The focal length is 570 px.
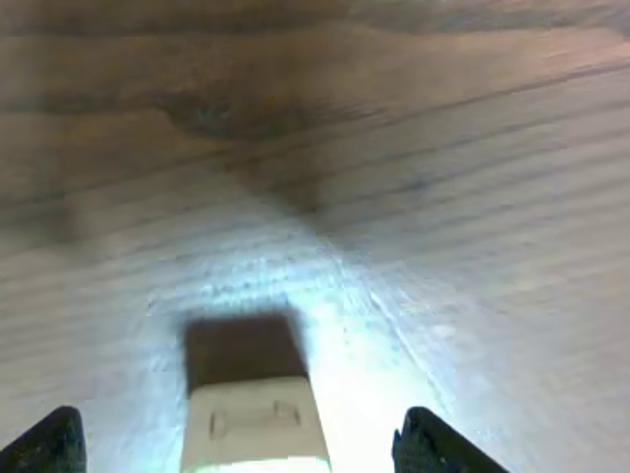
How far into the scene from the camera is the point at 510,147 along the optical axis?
12.9 centimetres

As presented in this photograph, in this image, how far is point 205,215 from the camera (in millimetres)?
122

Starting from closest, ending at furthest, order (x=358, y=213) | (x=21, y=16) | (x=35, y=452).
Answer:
1. (x=35, y=452)
2. (x=21, y=16)
3. (x=358, y=213)

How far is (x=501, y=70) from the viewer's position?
4.86 inches

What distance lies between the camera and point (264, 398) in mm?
127

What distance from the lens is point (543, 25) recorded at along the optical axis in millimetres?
122

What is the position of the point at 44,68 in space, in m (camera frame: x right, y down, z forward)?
(-0.055, -0.034, 0.108)

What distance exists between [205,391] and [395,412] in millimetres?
47

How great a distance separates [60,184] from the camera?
115 mm

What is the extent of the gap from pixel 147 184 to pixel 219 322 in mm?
36

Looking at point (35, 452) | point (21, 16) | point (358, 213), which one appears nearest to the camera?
point (35, 452)

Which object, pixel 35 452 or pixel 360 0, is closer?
pixel 35 452

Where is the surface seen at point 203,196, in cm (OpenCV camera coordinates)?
(-2.4, -0.9, 12.1)

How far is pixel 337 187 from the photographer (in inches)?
4.92

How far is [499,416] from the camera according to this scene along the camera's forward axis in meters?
0.15

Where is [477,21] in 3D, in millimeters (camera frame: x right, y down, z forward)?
(32, -43, 120)

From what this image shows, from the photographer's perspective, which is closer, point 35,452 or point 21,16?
point 35,452

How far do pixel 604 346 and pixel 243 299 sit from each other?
0.09 metres

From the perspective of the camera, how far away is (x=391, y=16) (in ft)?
0.38

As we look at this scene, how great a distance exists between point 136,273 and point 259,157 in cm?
3.7

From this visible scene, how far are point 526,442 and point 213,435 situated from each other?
8.3 centimetres

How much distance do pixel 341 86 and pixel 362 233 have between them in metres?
0.03

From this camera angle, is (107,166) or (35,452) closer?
(35,452)
